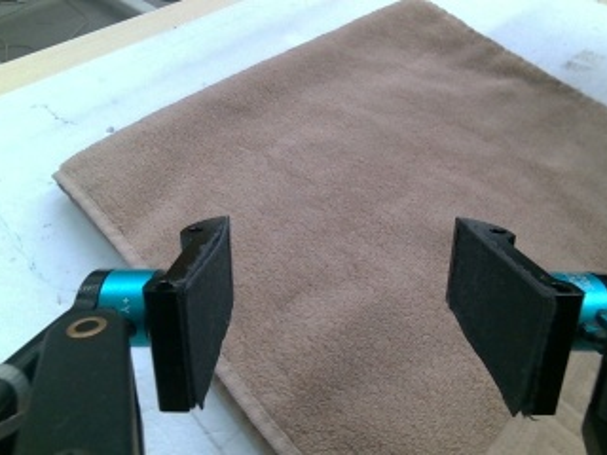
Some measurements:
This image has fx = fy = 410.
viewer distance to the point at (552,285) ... 7.2 cm.
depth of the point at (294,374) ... 19.7 cm.
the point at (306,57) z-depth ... 32.6 cm.
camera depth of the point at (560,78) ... 36.2 cm.
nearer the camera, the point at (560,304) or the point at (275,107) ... The point at (560,304).
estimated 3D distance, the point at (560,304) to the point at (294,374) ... 14.8 cm.
